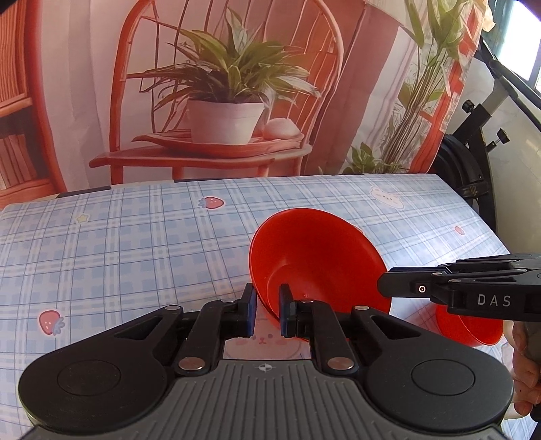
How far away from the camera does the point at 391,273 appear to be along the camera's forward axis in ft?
0.572

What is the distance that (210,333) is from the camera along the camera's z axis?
3.03 inches

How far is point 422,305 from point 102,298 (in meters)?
0.345

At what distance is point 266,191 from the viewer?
0.351 m

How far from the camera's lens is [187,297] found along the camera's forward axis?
0.692 feet

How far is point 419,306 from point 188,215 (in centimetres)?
29.6

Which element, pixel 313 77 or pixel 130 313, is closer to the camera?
pixel 130 313

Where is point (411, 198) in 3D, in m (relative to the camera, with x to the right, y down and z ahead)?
(0.282, -0.057, 0.427)

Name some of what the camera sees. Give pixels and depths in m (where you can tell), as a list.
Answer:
- blue plaid tablecloth (135,243): 0.238 m
- red bowl (314,250): 0.207 m
- black stand (474,128)

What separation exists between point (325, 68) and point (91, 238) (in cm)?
48.0

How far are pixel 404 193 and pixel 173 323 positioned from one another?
474mm

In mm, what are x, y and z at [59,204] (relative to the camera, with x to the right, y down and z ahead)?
(-272, -32, 251)

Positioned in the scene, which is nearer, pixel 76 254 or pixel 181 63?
pixel 76 254

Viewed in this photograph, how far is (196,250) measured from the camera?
24.9cm

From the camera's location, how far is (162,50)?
0.291m

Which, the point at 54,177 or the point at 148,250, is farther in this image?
the point at 54,177

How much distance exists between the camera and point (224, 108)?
40.8 cm

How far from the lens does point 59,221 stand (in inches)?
9.09
